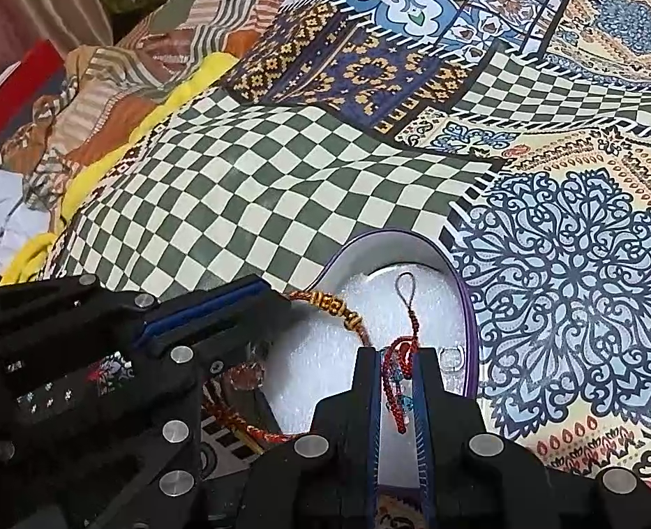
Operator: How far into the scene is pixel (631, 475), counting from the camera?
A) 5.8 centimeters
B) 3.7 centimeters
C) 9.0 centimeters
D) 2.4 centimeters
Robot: A)
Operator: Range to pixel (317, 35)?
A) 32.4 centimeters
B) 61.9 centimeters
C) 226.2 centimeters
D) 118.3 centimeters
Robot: A)
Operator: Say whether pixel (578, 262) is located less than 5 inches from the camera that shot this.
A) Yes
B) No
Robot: B)
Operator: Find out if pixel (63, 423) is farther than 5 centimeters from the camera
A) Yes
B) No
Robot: A)
